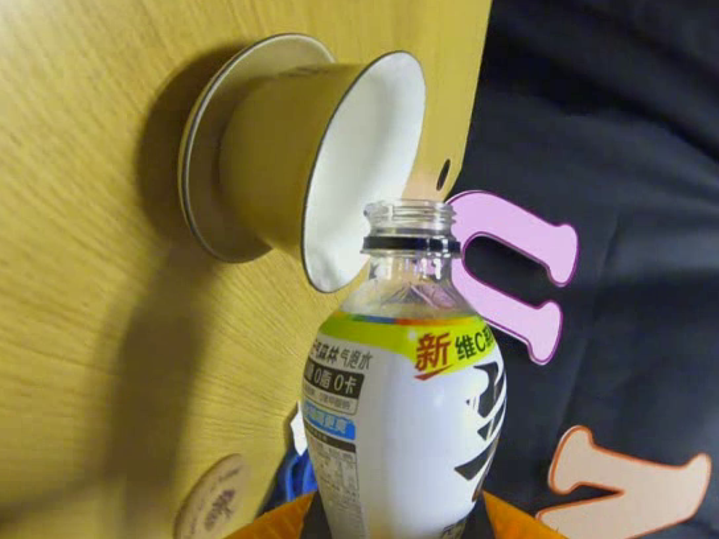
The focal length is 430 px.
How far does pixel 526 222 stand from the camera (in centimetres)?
71.7

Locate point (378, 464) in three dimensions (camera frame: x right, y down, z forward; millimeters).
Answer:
(3, 49, 84)

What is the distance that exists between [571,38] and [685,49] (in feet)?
0.953

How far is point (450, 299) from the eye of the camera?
101 mm

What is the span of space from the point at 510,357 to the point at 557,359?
7.9cm

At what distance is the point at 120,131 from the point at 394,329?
0.109 meters

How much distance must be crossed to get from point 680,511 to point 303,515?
0.701 meters

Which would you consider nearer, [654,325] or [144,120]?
[144,120]

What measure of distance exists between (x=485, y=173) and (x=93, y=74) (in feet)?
2.519

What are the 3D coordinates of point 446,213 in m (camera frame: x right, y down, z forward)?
(0.022, -0.017, 0.106)

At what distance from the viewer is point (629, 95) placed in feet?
2.247

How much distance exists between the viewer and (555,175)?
74.1 cm

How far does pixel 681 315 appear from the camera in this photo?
1.976 ft

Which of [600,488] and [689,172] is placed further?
[689,172]

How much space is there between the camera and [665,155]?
669mm

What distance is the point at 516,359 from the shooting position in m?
0.608

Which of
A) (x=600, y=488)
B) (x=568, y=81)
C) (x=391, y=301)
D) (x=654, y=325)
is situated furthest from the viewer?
(x=568, y=81)

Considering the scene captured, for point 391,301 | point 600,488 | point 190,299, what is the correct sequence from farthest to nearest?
1. point 600,488
2. point 190,299
3. point 391,301

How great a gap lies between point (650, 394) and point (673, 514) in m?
0.243

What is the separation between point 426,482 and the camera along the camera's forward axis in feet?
0.275

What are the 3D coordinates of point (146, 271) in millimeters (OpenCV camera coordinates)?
(-83, -1, 147)

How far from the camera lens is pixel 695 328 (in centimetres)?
58.2

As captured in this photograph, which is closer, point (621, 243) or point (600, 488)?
point (600, 488)
